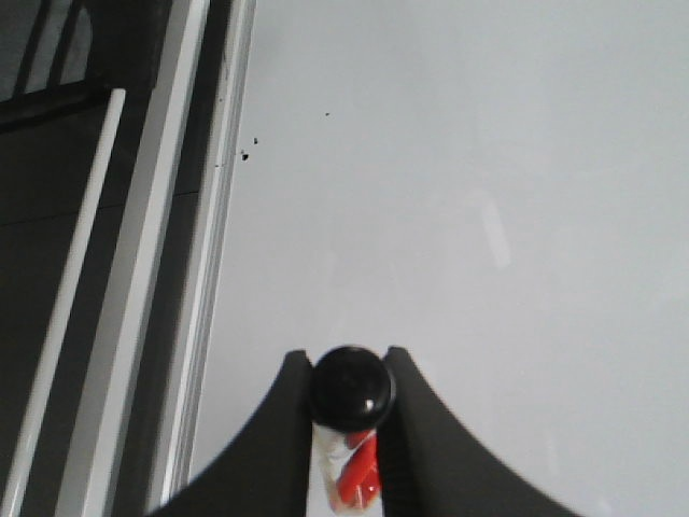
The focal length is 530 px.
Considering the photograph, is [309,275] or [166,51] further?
[166,51]

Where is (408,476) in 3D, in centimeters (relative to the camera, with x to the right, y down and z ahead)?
(0.8, 3.3, 7.6)

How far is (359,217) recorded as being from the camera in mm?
278

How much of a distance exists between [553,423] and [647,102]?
15.5 cm

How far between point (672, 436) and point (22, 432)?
1.036 feet

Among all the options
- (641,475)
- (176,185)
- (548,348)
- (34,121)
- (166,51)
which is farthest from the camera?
(34,121)

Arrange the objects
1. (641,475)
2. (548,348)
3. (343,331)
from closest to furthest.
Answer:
(641,475) < (548,348) < (343,331)

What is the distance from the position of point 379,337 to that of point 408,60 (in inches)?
6.49

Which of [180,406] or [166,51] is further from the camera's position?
[166,51]

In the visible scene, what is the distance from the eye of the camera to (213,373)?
0.882 feet

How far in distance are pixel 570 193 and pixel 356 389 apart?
0.193 metres

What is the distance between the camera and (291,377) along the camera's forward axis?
9.8 cm

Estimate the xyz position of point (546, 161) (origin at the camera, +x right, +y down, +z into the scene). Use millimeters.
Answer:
(95, -42, 255)

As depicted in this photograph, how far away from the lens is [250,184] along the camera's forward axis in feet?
1.024

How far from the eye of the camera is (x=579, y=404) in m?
0.208

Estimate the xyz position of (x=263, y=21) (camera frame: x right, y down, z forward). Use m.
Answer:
(-0.060, -0.157, 0.369)

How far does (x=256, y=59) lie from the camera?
0.354 m

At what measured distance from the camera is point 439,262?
0.252 metres

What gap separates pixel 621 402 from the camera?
204mm

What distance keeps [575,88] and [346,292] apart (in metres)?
0.153

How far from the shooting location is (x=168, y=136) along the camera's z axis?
0.351 metres

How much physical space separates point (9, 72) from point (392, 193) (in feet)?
1.244

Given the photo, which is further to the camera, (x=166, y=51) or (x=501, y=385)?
(x=166, y=51)
